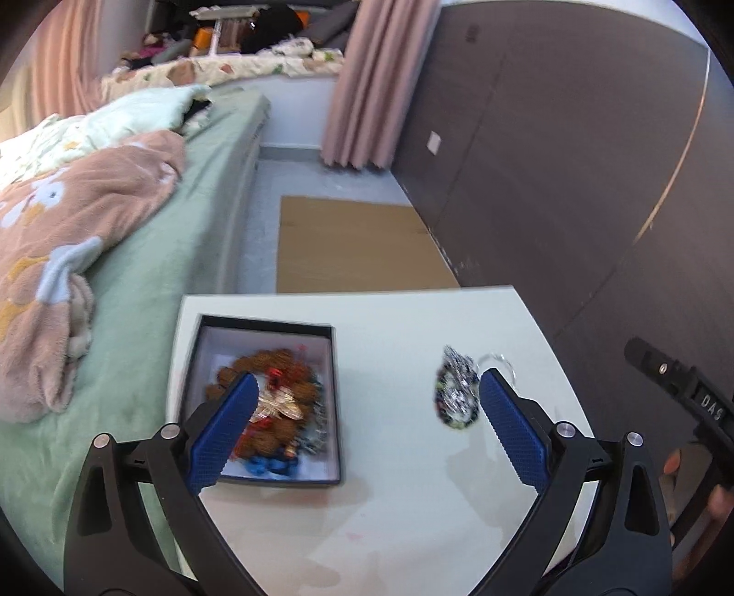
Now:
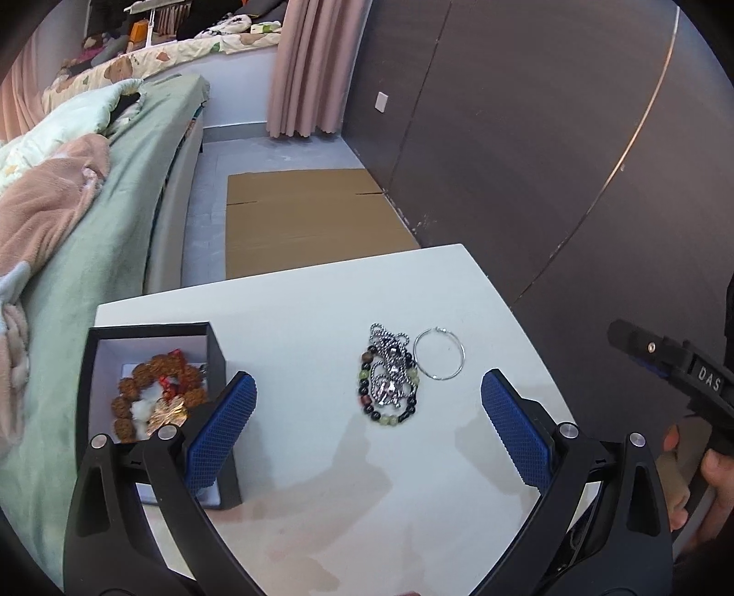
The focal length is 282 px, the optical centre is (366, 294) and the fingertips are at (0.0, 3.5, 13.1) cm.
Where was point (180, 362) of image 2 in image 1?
[291, 359]
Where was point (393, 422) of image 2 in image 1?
[461, 426]
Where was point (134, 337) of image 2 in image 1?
[244, 329]
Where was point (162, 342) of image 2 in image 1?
[274, 338]
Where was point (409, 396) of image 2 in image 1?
[473, 406]
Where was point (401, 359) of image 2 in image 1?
[470, 376]
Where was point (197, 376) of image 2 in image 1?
[309, 373]
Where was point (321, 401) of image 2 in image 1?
[405, 404]
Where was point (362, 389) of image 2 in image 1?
[438, 397]
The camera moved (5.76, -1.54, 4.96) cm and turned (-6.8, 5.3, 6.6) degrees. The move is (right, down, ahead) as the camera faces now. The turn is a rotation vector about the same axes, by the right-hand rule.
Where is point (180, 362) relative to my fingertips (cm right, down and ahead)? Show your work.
Match in image 1: (291, 359)
Lens distortion: too large to triangulate
Estimated depth ≈ 16.8 cm
Right of the camera ≈ -13.4 cm
Down from the camera ≈ 5.0 cm
From the fingertips = (right, down, depth) - fingertips = (-13.4, 5.0, 16.8) - (0.0, 3.5, 13.1) = (-13.4, 1.5, 3.7) cm
If I closed now, would that point be between the fingertips? no
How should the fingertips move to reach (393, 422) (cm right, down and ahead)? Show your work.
Match in image 1: (461, 426)
Lens distortion: too large to triangulate
Estimated depth ≈ 20.6 cm
Right of the camera ≈ 2.2 cm
Down from the camera ≈ 10.2 cm
From the fingertips = (right, down, depth) - fingertips = (2.2, 10.2, 20.6) - (0.0, 3.5, 13.1) = (2.2, 6.7, 7.5) cm
If I closed now, would that point be between the fingertips? no
